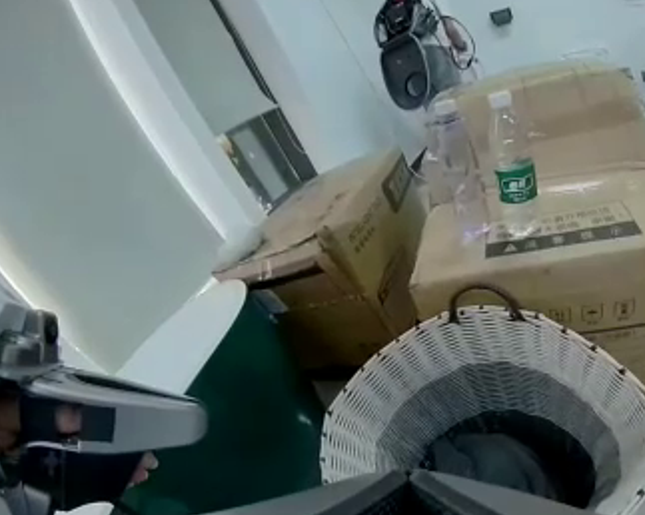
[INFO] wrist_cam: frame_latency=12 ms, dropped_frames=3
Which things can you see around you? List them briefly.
Cardboard boxes, plastic bottles, a white woven basket, dark cloth
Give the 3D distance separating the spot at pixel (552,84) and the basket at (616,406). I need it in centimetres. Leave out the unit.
72.2
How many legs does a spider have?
Eight legs
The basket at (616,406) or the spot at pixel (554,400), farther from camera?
spot at pixel (554,400)
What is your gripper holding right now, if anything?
Nothing that can be seen
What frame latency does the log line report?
The log line reports a frame latency of 12 ms.
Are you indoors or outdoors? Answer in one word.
Indoors
